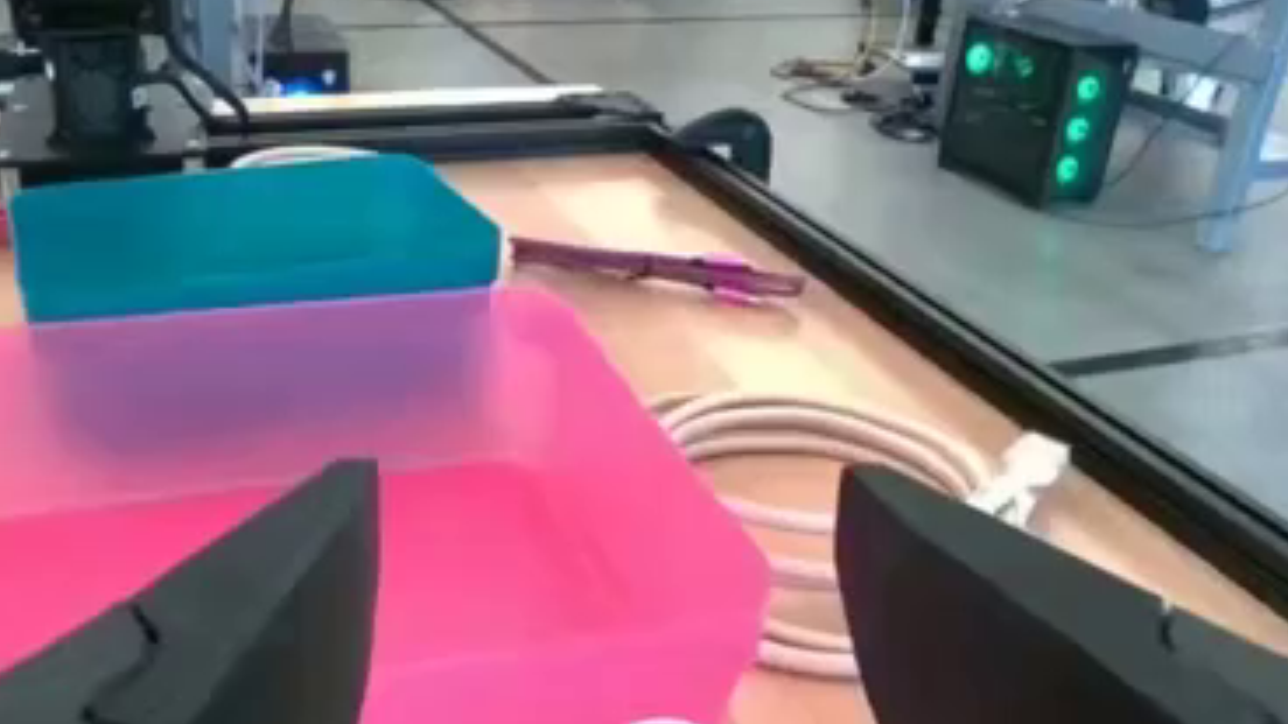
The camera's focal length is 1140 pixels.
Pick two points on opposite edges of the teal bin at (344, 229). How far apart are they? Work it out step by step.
True size ≈ 19.4 cm
Edges: (18, 255), (485, 218)
Size in the image = sqrt((485 - 18)^2 + (255 - 218)^2) = 468 px
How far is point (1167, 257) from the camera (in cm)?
303.7
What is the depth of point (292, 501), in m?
0.094
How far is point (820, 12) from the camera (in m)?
5.346
